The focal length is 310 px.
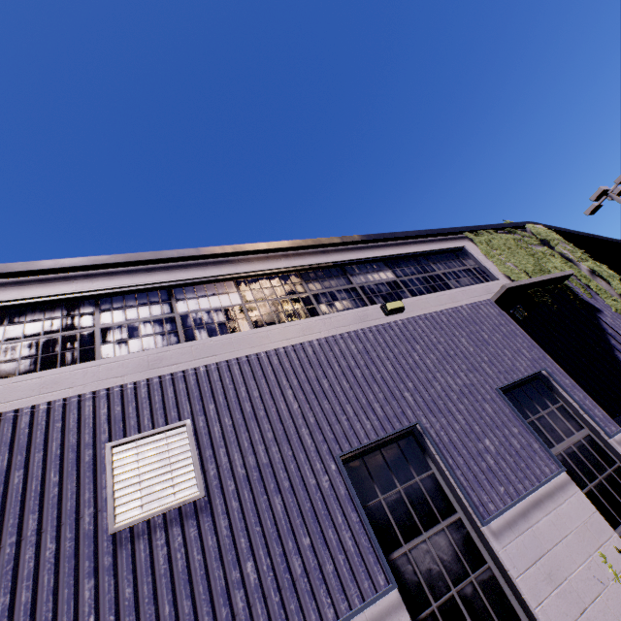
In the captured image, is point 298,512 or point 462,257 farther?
point 462,257

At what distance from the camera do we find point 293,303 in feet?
21.1

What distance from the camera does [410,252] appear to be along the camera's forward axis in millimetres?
8469

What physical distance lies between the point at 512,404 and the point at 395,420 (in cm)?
266

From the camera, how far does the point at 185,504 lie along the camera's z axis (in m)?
3.67

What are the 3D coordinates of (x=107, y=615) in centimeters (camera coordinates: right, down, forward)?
(-194, 292, 297)

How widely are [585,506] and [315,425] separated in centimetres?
429

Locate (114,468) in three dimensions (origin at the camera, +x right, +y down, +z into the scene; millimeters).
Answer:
(-2356, 1900, 3742)

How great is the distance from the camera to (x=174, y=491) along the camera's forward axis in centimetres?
372

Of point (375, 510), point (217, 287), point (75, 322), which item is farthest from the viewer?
point (217, 287)

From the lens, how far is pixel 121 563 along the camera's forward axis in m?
3.23

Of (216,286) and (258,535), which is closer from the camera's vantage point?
(258,535)

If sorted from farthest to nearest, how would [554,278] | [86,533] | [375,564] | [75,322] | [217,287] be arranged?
[554,278]
[217,287]
[75,322]
[375,564]
[86,533]

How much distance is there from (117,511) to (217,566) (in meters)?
1.27

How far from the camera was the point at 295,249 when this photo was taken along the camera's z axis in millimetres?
7395

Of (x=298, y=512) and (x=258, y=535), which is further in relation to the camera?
(x=298, y=512)

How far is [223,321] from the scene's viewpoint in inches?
226

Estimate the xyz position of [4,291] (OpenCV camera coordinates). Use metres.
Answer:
(-4.95, -0.31, 5.02)

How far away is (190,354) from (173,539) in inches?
95.8

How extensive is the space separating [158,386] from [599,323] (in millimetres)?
10704

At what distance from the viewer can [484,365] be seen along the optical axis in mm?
6227

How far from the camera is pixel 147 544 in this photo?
3.37 meters

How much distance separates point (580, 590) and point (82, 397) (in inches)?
274
